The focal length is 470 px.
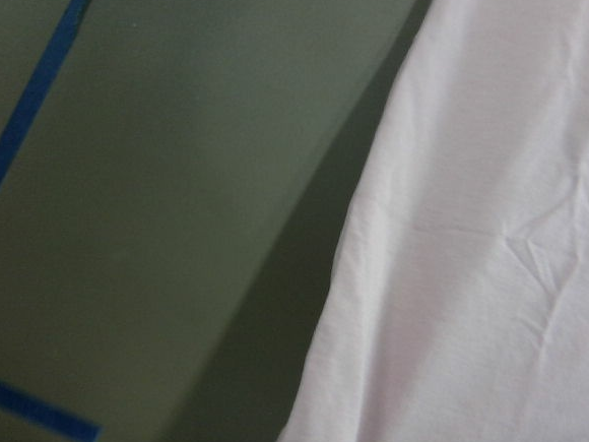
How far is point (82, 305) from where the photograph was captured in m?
0.216

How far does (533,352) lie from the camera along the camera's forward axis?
212mm

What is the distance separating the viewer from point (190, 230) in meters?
0.219

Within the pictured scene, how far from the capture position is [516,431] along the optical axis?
210mm

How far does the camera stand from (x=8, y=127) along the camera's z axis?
0.222m

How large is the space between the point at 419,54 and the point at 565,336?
0.147 m

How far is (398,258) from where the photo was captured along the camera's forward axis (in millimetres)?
218

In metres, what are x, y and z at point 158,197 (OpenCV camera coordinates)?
(-0.062, -0.011, 0.220)

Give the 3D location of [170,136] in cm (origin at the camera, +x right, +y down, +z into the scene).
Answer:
(-5.8, -3.9, 22.2)

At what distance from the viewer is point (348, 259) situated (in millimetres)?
216

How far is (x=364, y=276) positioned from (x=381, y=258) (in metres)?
0.012

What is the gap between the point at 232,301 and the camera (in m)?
0.216

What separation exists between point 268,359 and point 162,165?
101mm

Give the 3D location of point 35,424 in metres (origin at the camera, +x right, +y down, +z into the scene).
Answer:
(-0.116, 0.091, 0.212)

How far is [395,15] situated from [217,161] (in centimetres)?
10.9

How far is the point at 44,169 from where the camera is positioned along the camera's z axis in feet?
0.724

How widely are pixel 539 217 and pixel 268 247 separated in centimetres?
12.7

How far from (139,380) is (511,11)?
245 mm
